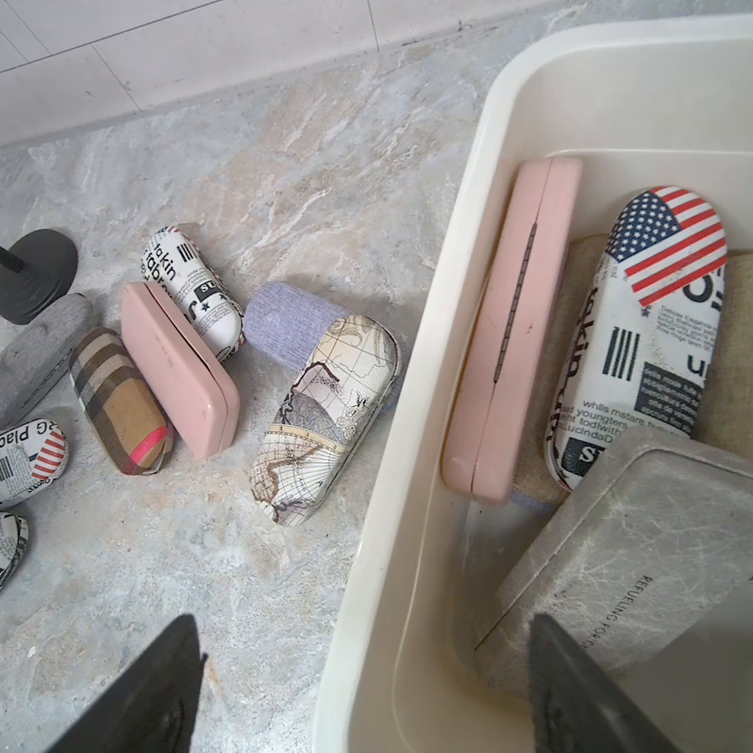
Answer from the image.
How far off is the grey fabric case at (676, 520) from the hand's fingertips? 15.0 centimeters.
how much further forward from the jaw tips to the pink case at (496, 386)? 11.0 centimeters.
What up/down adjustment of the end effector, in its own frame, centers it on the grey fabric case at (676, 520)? Down by 3.7 centimeters.
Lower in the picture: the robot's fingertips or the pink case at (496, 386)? The robot's fingertips.
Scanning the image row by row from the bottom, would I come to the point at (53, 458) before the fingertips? No.
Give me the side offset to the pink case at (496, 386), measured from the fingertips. Right by 6.0 centimeters.
